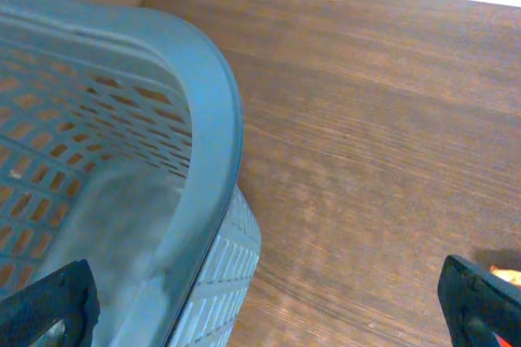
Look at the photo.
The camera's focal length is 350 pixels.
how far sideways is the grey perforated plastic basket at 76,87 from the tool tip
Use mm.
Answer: Just about 137 millimetres left.
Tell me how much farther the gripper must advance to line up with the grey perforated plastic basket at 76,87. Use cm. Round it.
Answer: Approximately 17 centimetres.
